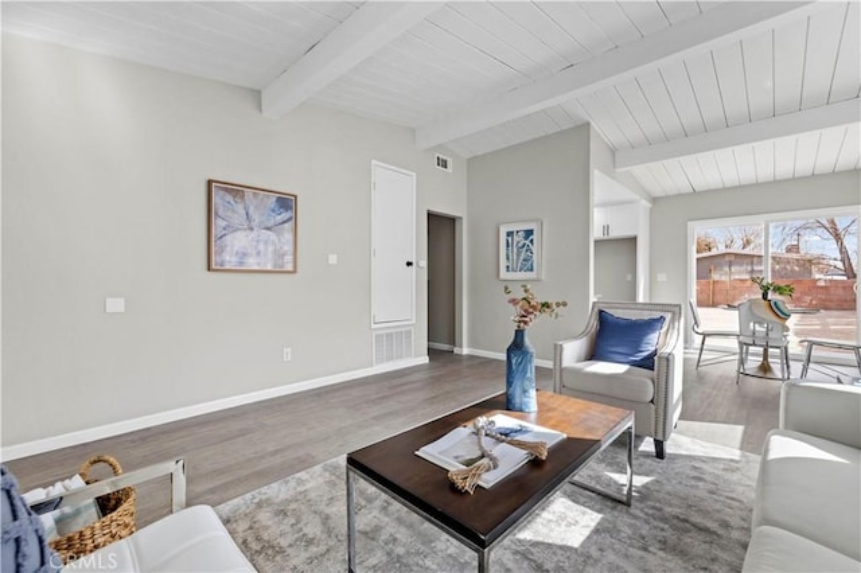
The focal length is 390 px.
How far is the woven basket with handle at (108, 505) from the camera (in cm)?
131.6
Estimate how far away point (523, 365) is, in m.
1.852
